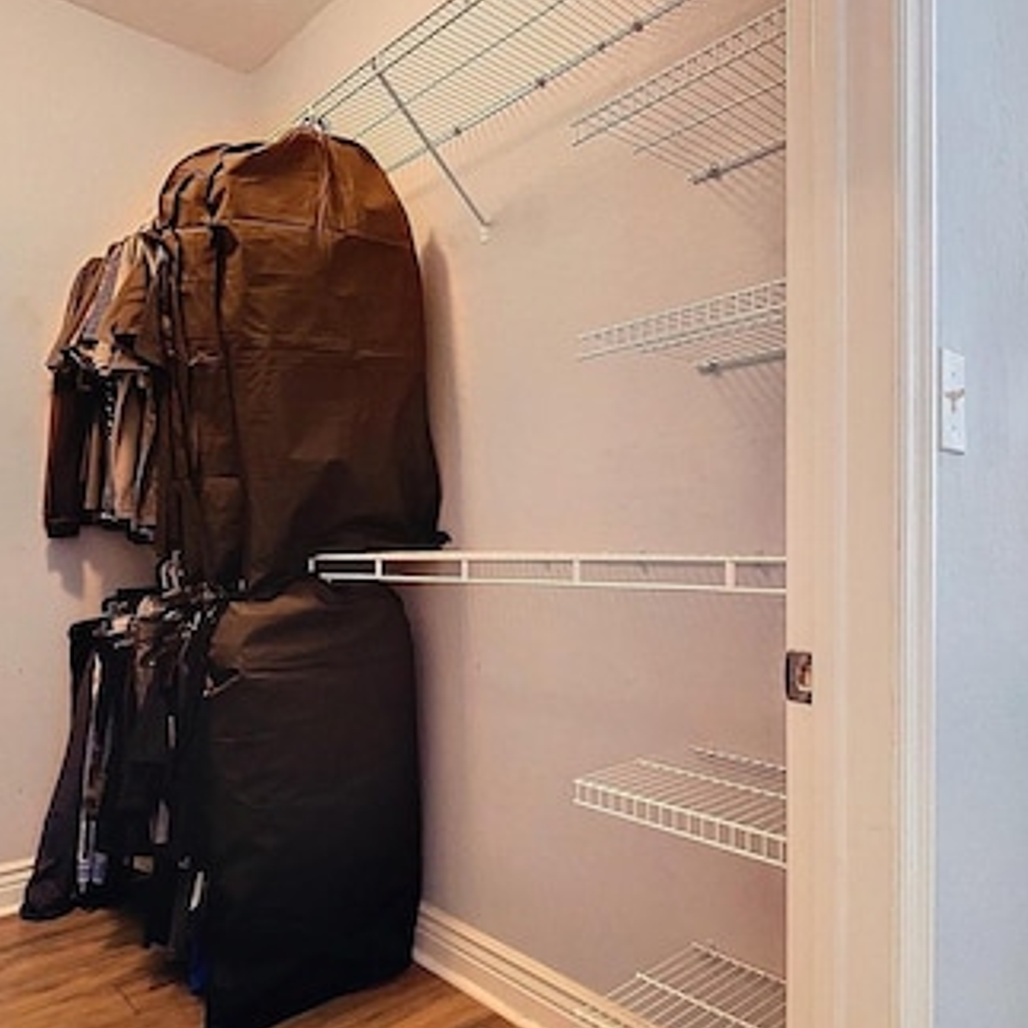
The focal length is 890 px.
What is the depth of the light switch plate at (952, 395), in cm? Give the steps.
Opposite edges: (952, 350), (951, 454)
Real size ≈ 10.6 cm
Size in the image = sqrt((952 - 951)^2 + (454 - 350)^2) = 104 px
Depth = focal length * real size / size in the image = 890 * 10.6 / 104 = 90.7 cm
